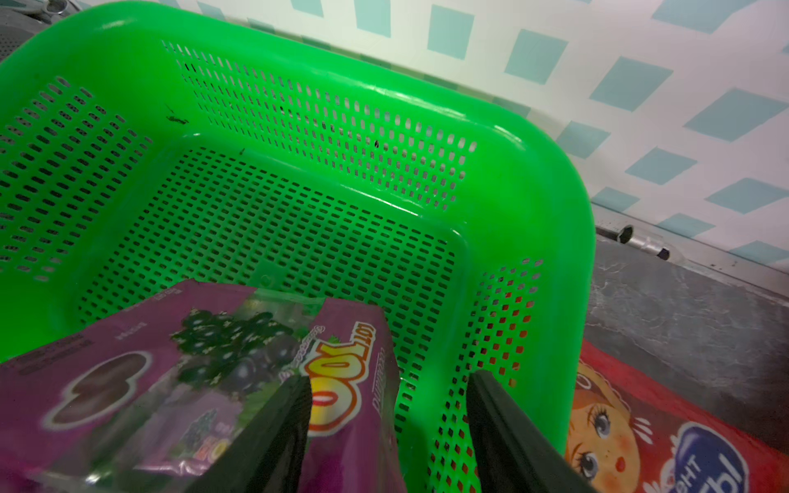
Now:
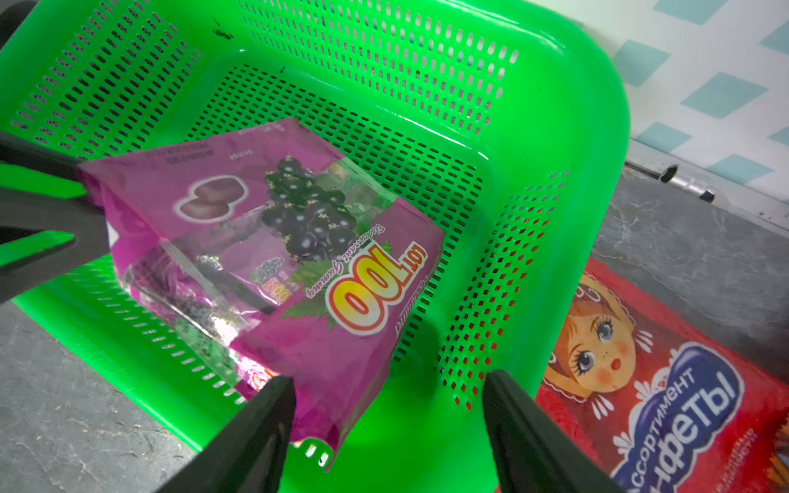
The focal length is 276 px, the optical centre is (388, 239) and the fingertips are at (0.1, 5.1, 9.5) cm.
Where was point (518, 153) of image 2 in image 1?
[487, 230]
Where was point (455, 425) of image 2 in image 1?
out of view
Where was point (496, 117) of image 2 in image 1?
[461, 196]
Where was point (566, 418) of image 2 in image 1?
out of view
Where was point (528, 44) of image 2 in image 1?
[485, 136]
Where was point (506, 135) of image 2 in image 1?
[474, 213]
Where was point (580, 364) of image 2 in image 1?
[584, 469]
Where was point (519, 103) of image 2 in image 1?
[482, 185]
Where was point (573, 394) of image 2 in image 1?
out of view
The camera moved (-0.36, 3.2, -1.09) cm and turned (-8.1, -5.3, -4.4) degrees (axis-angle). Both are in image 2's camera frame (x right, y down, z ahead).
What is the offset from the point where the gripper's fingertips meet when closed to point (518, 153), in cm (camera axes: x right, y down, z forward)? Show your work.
Match in image 1: (487, 230)
Lens distortion: small, but non-square pixels can throw off triangulation
Estimated depth ≈ 21.0 cm
Right of the camera ≈ 9.9 cm
Down from the camera ≈ -6.1 cm
From the fingertips = (right, down, depth) - fingertips = (9.9, -6.1, 21.0) - (0.1, 5.1, 9.5) = (9.8, -11.2, 11.5) cm
If I closed now, would that point be between the fingertips? no
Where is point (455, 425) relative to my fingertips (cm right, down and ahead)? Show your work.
Match in image 1: out of view, so can't triangulate
Estimated depth ≈ 14.0 cm
Right of the camera ≈ 3.4 cm
Down from the camera ≈ 8.8 cm
From the fingertips = (right, down, depth) - fingertips = (3.4, 8.8, 14.0) - (0.1, 5.1, 9.5) = (3.3, 3.7, 4.5) cm
If I closed now, would that point be between the fingertips? no
